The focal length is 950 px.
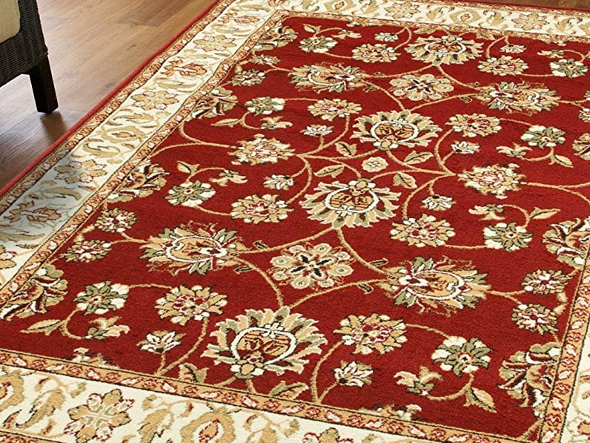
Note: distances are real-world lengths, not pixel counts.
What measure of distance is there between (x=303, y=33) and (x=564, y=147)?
1.11m

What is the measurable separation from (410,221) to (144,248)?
0.61m

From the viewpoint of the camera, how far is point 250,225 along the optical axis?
223 cm

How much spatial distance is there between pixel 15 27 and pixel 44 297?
0.93m

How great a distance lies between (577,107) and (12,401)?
169cm

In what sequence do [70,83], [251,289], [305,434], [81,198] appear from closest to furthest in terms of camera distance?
[305,434], [251,289], [81,198], [70,83]

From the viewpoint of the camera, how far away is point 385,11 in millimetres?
3342

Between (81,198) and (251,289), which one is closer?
(251,289)

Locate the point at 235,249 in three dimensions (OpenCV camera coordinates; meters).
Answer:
(-0.13, 0.06, 2.15)

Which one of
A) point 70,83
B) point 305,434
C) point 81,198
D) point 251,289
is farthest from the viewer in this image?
point 70,83

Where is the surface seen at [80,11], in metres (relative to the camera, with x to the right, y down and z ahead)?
(-0.81, -0.80, 3.61)

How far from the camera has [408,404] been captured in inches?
67.2

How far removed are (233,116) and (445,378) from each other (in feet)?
3.98

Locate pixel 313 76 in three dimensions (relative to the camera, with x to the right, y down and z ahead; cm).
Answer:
(6, -45, 291)

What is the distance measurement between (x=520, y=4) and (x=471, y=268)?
5.35ft

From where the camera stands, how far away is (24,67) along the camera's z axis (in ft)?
8.90

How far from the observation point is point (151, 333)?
1.92 m

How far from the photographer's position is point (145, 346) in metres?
1.89

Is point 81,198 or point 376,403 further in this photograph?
point 81,198

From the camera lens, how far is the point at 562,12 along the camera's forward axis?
3.24m

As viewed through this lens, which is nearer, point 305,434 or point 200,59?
point 305,434

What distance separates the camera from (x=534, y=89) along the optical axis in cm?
275

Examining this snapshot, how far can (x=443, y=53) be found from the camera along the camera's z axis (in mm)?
3007
